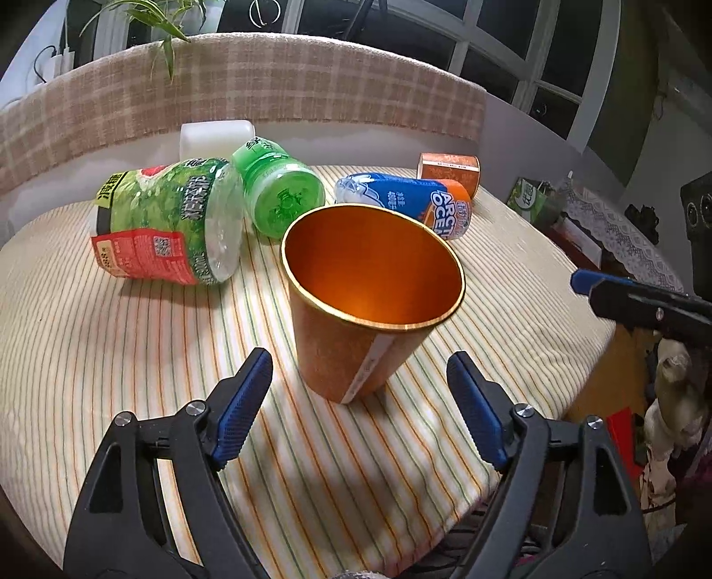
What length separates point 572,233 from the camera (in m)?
0.715

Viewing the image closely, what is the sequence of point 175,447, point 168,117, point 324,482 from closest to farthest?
point 175,447, point 324,482, point 168,117

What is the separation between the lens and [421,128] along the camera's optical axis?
1.402 feet

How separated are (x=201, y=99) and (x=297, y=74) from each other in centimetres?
13.0

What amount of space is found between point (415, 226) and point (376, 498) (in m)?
0.131

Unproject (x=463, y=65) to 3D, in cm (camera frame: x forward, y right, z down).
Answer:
(102.8, 56.5, -114.2)

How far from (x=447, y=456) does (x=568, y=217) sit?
1.129 m

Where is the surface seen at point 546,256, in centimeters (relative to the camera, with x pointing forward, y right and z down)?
(32.2, 26.9, -3.7)

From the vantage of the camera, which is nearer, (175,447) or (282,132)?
(175,447)

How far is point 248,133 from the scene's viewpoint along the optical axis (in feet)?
0.891

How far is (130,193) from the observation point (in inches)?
4.44

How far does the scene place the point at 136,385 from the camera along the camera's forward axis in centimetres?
10.8

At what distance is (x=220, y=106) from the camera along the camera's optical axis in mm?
267

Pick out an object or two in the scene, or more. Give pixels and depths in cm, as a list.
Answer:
- green bottle (281, 194): 19.4 cm
- orange cup (356, 339): 8.2 cm
- green-labelled jar (169, 218): 11.6 cm
- white container (216, 136): 24.9 cm
- striped tablecloth (134, 356): 11.9 cm

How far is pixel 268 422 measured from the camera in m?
0.119

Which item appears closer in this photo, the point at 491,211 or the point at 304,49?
the point at 304,49

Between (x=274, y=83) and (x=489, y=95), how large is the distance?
1.405 ft

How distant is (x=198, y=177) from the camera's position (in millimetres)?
121
